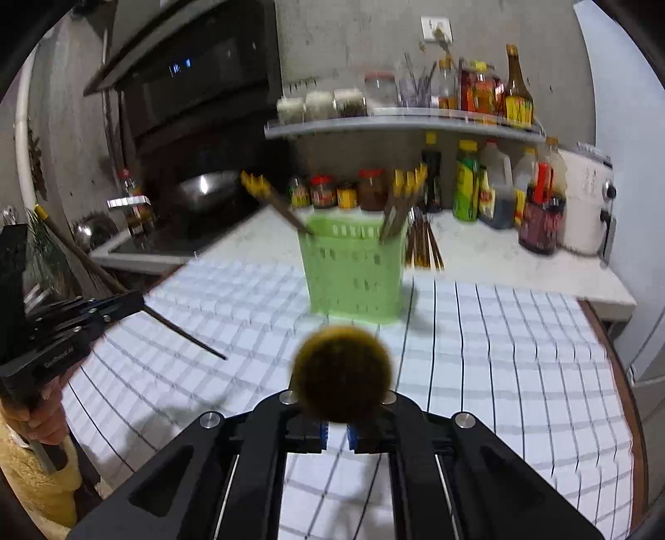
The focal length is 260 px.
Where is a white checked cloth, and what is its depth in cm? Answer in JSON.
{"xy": [518, 359], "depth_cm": 27.2}
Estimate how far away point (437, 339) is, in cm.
32.5
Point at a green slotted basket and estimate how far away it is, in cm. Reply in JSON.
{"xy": [352, 272], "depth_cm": 33.3}
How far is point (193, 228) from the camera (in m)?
0.775
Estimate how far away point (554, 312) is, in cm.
33.0
